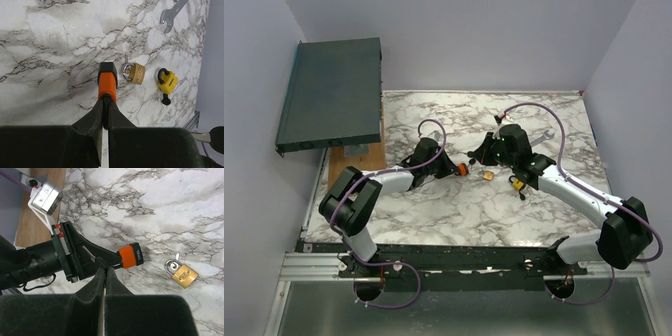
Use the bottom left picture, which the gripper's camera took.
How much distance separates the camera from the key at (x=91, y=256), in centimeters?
24.2
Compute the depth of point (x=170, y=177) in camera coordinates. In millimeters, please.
292
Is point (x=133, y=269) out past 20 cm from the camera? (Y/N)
Y
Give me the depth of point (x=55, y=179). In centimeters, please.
46.1
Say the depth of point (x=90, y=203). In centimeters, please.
39.5
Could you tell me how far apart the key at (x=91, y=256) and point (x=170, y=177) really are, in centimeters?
23.9
